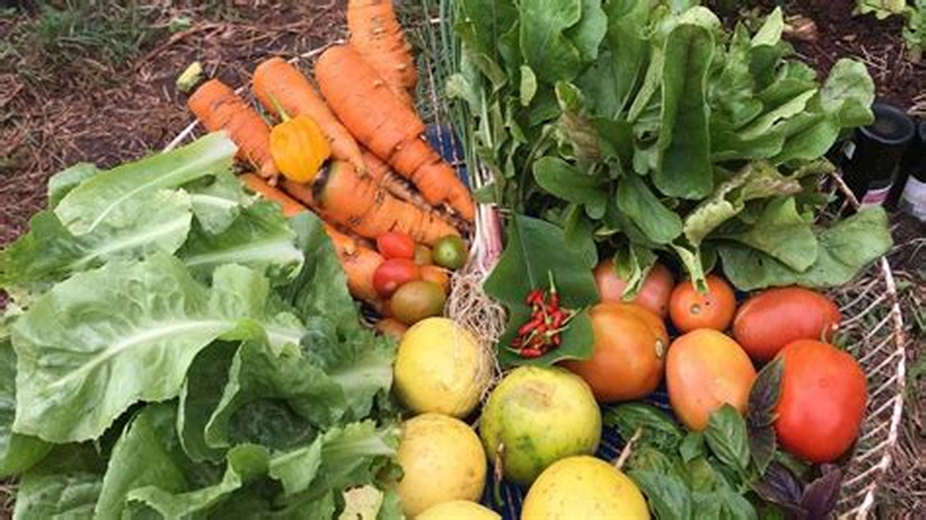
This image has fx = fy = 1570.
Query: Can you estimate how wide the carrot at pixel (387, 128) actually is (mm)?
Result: 41 mm
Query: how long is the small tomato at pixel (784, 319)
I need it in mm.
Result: 68 mm
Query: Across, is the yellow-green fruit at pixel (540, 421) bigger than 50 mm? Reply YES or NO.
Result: YES
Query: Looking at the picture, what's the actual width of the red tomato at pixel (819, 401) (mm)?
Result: 52 mm
